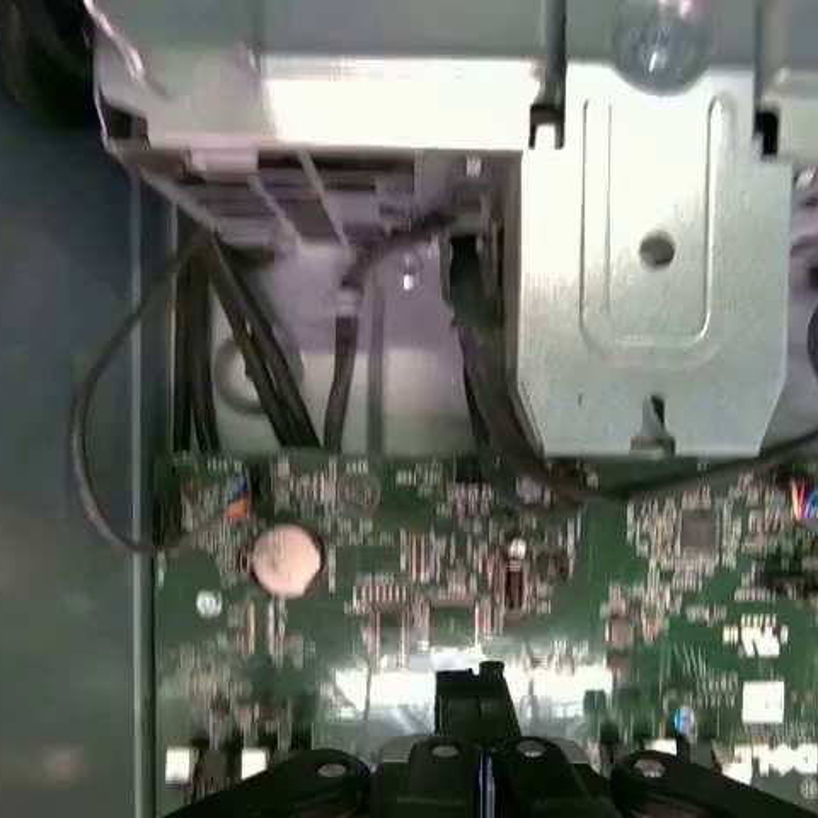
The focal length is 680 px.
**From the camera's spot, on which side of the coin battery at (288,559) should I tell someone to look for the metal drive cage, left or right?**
right

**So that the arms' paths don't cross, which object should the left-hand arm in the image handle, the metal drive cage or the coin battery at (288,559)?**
the coin battery

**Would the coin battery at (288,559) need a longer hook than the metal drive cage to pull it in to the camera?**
yes

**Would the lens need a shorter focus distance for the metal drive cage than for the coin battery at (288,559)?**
yes

